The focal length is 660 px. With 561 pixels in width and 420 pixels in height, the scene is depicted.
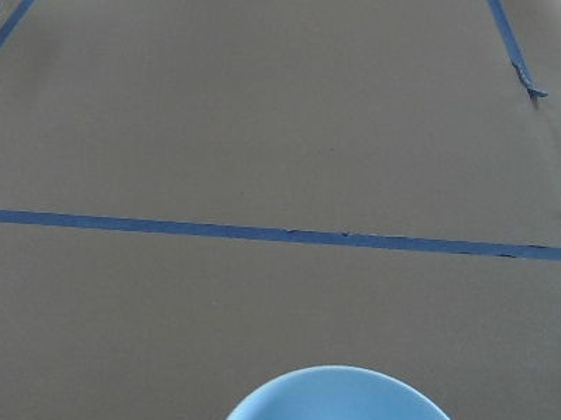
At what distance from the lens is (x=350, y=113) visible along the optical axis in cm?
46.1

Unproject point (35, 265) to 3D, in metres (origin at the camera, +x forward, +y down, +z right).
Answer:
(0.331, 0.028, -0.125)

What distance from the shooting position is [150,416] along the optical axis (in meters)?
0.265

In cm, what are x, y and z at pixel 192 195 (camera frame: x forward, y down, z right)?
(38.3, -0.9, -5.1)

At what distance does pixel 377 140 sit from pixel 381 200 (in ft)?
0.218

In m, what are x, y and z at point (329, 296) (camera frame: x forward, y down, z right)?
(0.321, 0.043, 0.024)

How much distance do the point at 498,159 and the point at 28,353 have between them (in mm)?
300

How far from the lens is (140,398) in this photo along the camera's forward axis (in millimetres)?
271

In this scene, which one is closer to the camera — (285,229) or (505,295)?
(505,295)

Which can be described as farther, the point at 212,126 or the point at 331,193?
the point at 212,126

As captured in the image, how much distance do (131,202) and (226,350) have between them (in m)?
0.123

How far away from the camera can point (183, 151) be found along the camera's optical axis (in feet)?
1.372

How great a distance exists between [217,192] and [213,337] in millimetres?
111

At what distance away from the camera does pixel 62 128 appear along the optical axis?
0.433m

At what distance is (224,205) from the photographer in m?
0.377

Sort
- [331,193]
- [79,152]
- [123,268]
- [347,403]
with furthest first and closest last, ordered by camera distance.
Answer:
1. [79,152]
2. [331,193]
3. [123,268]
4. [347,403]

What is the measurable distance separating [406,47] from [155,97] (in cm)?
21.3

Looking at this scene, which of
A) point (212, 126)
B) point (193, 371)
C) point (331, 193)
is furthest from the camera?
point (212, 126)

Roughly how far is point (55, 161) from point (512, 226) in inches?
10.76

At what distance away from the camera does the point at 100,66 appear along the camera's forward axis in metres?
0.503

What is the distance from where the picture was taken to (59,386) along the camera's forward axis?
0.274 m

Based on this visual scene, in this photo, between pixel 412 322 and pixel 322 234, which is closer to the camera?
pixel 412 322

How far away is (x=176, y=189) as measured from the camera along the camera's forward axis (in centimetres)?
38.6
